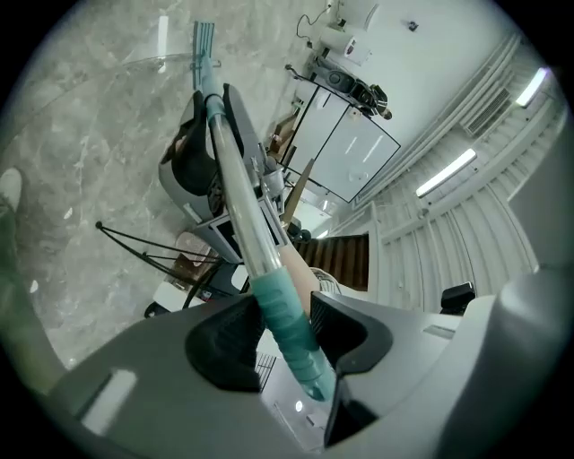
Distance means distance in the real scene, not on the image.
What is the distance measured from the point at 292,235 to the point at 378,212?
2.524 m

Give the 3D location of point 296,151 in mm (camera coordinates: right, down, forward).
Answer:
(208, -1744, 2833)

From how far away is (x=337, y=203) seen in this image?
4048 millimetres

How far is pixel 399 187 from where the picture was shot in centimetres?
246.7

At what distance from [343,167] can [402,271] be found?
1.977 meters

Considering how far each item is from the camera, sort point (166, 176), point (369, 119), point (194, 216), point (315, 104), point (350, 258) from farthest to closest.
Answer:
point (350, 258) → point (315, 104) → point (369, 119) → point (194, 216) → point (166, 176)

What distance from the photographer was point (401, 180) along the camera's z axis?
2.475 m

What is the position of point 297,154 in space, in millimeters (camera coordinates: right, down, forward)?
(231, -1702, 2880)

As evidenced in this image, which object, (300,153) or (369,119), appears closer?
(369,119)

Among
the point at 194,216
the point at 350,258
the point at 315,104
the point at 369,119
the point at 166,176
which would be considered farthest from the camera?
the point at 350,258

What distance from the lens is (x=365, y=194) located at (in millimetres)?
3320

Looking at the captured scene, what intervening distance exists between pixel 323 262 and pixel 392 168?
275.1cm

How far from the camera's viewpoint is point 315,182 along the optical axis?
2.158 meters

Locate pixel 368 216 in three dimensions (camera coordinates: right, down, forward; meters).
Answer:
(1.972, -0.293, 3.009)

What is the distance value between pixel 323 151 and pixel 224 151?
81.34 inches

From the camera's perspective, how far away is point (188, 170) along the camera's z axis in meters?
0.103

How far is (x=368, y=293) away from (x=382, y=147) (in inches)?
92.01

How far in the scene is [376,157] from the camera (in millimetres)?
1596

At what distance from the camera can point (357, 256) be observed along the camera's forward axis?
2.688 metres

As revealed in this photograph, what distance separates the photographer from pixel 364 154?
5.337 feet

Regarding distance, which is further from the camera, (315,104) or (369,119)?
(315,104)

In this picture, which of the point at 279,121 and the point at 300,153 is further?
the point at 300,153

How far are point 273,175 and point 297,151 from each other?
315.7 cm
